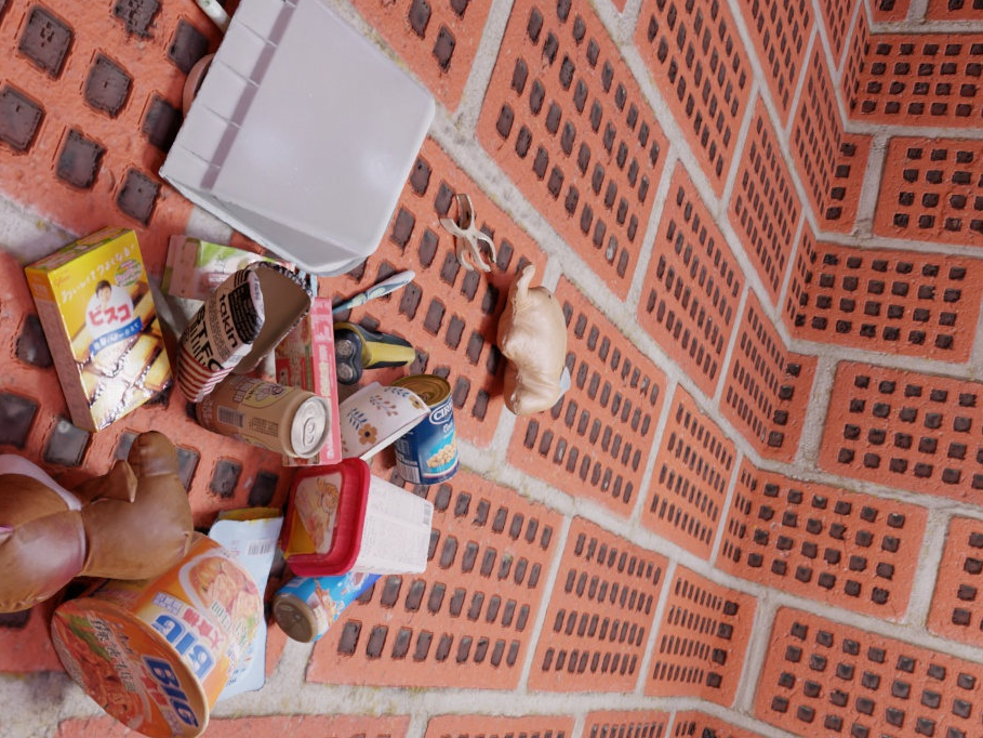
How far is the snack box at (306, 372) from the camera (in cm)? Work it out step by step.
Edge pixels: (316, 297), (326, 464)
Real size ≈ 15.5 cm
Size in pixels = √((326 - 316)² + (464 - 297)²) = 167 px
Focal length ≈ 990 px
Distance from the camera = focal length × real size / size in pixels = 990 × 15.5 / 167 = 91.9 cm
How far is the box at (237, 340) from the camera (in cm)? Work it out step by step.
Edge pixels: (295, 270), (181, 391)
Real size ≈ 13.7 cm
Size in pixels = √((295 - 181)² + (391 - 270)²) = 166 px
Distance from the camera = focal length × real size / size in pixels = 990 × 13.7 / 166 = 81.7 cm
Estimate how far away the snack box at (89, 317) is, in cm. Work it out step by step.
Edge pixels: (75, 240), (132, 411)
Real size ≈ 14.1 cm
Size in pixels = √((132 - 75)² + (411 - 240)²) = 180 px
Distance from the camera = focal length × real size / size in pixels = 990 × 14.1 / 180 = 77.5 cm
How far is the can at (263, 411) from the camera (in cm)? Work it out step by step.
Edge pixels: (197, 403), (323, 445)
Real size ≈ 11.8 cm
Size in pixels = √((323 - 197)² + (445 - 403)²) = 133 px
Distance from the camera = focal length × real size / size in pixels = 990 × 11.8 / 133 = 87.8 cm
